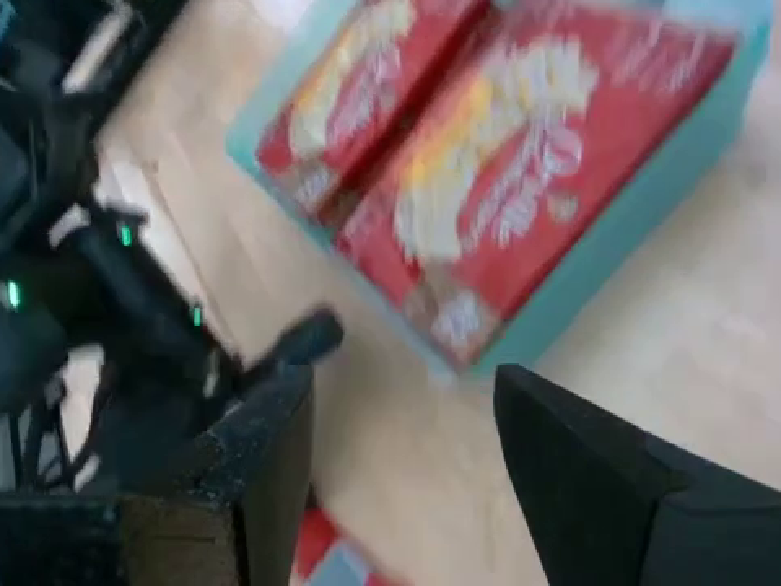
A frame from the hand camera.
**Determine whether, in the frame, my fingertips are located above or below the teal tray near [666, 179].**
below

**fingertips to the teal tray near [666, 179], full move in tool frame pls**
right 12.0 cm, up 2.5 cm, forward 12.7 cm

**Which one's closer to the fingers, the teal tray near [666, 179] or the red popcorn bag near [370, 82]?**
the teal tray

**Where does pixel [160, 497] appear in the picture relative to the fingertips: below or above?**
below

